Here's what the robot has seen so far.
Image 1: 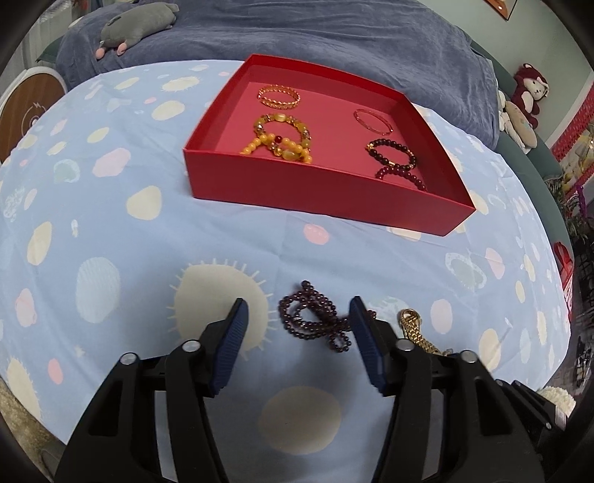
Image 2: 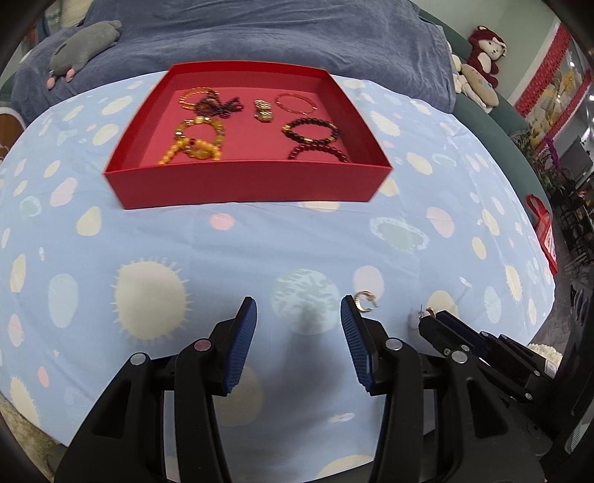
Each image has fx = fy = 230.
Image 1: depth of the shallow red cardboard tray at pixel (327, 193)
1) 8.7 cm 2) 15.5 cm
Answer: 2)
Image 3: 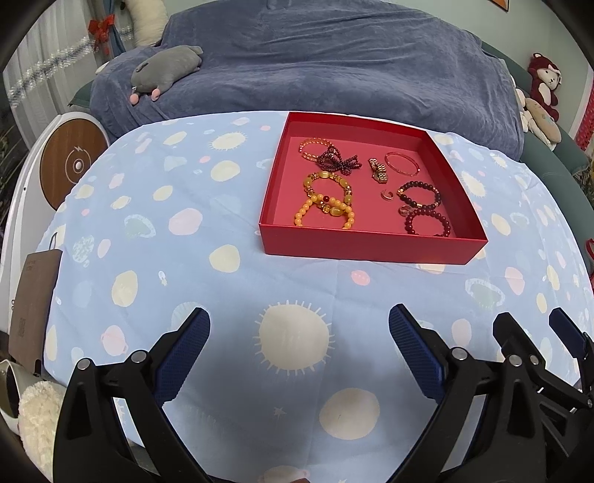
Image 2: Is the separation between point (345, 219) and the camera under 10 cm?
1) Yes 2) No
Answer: 2)
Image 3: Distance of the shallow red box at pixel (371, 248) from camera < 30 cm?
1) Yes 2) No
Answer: 1)
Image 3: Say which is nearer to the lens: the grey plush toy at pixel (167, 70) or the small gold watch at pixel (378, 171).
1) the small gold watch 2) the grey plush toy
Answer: 1)
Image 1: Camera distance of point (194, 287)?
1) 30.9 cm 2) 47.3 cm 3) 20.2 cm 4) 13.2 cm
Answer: 4)
